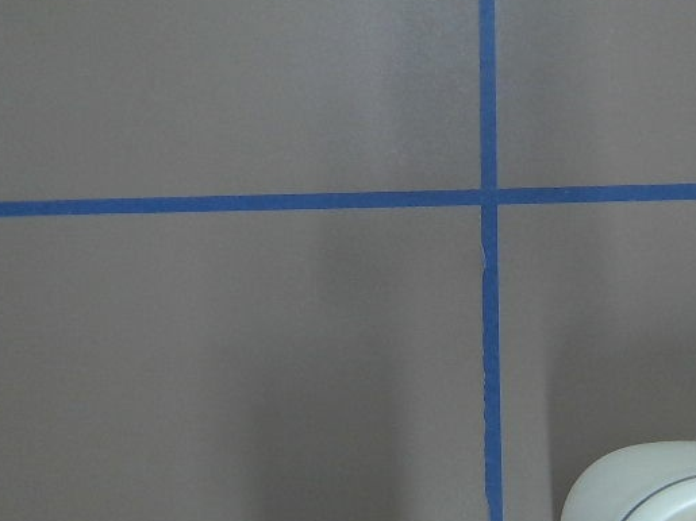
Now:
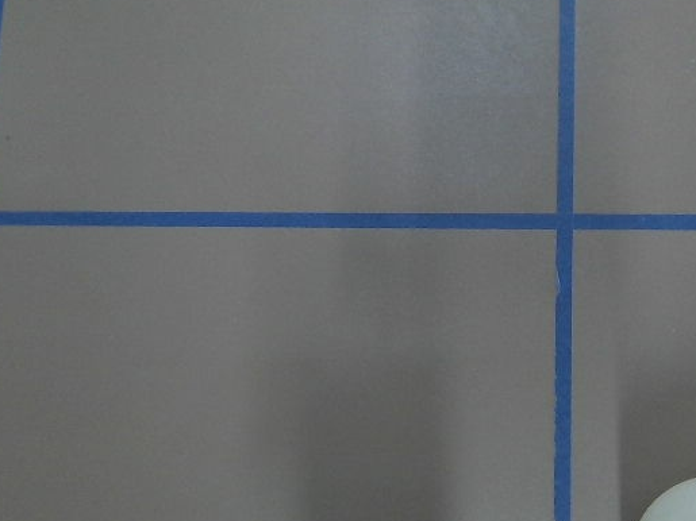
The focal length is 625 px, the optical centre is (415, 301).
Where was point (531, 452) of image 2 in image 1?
[461, 430]
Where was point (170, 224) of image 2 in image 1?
[86, 211]
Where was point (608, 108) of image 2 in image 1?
[530, 82]
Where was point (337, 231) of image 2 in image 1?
[259, 213]
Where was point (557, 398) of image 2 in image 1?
[485, 375]
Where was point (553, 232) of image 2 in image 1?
[478, 208]
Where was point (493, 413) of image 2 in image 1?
[422, 393]
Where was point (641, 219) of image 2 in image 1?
[564, 192]
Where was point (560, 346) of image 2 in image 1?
[487, 322]
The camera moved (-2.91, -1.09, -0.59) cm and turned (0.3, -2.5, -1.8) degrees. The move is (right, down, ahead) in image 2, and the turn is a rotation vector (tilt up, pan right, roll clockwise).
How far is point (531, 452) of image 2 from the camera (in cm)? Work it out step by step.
In image 1: (461, 430)
Lens distortion: small
With the camera's turn undone = (461, 430) rotated by (-0.3, 2.5, 1.8) degrees = (484, 436)
Parallax in x = 484 - 531 = -47 px
Pixels from centre = 484 - 415 = 69 px
Depth = (focal length * move right - pixels from centre * move ahead) / parallax = (625 * (-2.91) - 69 * (-0.59)) / (-47) = (-1818.75 - (-40.71)) / (-47) = -1778.04 / (-47) = 37.8 cm
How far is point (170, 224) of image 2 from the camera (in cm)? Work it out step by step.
In image 1: (86, 211)
Lens distortion: small
With the camera's turn undone = (86, 211) rotated by (-0.3, 2.5, 1.8) degrees = (123, 207)
Parallax in x = 123 - 170 = -47 px
Pixels from centre = 123 - 415 = -292 px
Depth = (focal length * move right - pixels from centre * move ahead) / parallax = (625 * (-2.91) - (-292) * (-0.59)) / (-47) = (-1818.75 - 172.28) / (-47) = -1991.03 / (-47) = 42.4 cm
